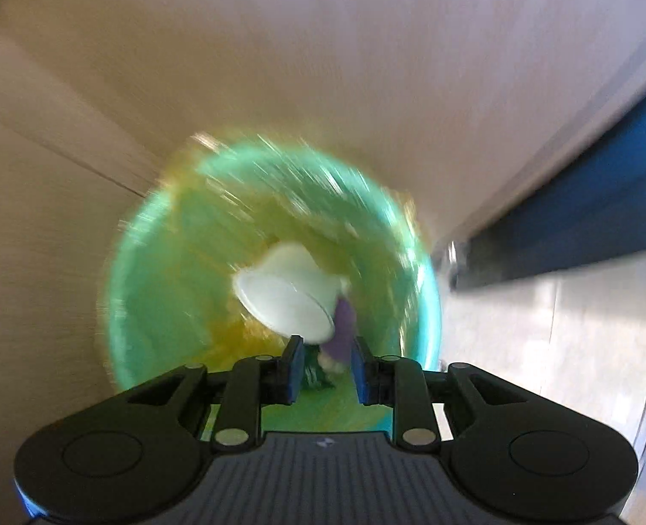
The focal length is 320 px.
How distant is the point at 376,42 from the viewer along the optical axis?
0.14 meters

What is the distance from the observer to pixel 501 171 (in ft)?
0.75

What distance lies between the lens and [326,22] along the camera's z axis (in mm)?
131

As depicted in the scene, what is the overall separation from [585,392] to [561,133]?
725 mm

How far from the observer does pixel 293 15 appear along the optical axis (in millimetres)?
128

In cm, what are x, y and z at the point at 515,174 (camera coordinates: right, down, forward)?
(16.4, -7.6, 22.8)

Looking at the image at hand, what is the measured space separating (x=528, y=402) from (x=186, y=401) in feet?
0.27

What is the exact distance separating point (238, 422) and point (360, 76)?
18.7cm

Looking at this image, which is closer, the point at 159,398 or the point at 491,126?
the point at 159,398

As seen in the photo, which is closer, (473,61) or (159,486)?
(159,486)

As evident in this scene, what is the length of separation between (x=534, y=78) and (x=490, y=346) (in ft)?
1.93

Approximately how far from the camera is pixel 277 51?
15.5 cm

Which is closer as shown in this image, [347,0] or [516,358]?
[347,0]

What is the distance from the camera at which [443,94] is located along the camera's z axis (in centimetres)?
16.8

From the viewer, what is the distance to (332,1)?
0.12 m

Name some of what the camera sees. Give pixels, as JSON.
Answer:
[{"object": "purple scrap", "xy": [343, 326]}, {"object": "green-lined bin", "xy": [160, 279]}, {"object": "white cup", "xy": [288, 296]}, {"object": "blue panel", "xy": [578, 227]}]

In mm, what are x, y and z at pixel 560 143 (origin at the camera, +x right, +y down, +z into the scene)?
(174, -89, 173)

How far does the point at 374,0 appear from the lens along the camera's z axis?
111 mm
